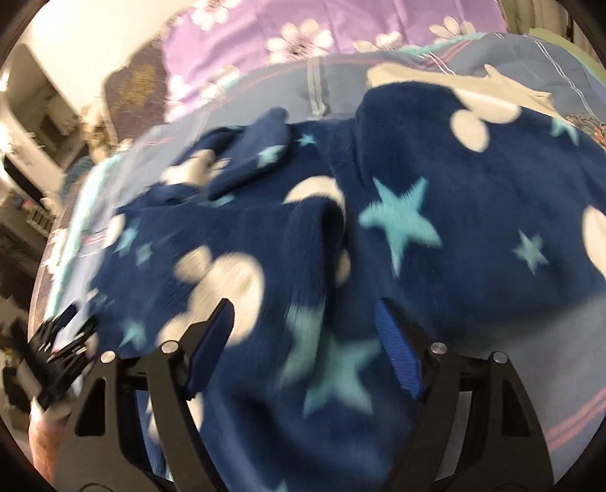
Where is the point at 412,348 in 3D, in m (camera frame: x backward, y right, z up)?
(-0.070, 0.039, -0.038)

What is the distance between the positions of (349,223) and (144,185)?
1.798 feet

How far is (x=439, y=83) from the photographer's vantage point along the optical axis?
14.5cm

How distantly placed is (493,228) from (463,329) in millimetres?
60

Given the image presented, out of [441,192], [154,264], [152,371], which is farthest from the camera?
[154,264]

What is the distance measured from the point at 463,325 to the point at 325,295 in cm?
7.7

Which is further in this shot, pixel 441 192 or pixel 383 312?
pixel 441 192

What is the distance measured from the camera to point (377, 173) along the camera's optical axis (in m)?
0.144

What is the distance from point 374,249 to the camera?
5.10 inches

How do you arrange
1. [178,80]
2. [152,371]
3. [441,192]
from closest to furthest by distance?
[152,371]
[441,192]
[178,80]

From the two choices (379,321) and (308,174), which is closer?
(379,321)

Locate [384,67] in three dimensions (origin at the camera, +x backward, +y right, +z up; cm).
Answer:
(-16.7, 7.7, 16.5)

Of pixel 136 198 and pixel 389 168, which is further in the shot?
pixel 136 198

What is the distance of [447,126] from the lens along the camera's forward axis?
0.379 ft

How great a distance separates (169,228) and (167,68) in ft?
3.374

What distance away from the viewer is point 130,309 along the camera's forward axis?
194 mm

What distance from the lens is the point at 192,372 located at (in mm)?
62

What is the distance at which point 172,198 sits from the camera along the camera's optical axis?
244 mm

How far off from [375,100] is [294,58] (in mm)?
722

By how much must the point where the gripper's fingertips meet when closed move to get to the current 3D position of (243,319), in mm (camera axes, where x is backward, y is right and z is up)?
(-11, -40, -14)

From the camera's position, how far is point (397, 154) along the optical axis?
13.4 cm

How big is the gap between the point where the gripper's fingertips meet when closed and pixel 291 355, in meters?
0.030

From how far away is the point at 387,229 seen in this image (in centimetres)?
12.9

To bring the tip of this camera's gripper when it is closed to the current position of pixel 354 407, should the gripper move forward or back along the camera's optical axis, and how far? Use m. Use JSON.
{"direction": "back", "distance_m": 0.035}

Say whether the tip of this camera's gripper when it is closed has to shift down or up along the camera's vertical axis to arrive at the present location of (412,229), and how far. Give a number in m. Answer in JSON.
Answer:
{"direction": "up", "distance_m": 0.043}

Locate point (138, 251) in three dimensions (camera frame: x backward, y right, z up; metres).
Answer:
(-0.229, -0.198, -0.012)

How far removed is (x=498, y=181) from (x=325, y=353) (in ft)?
0.486
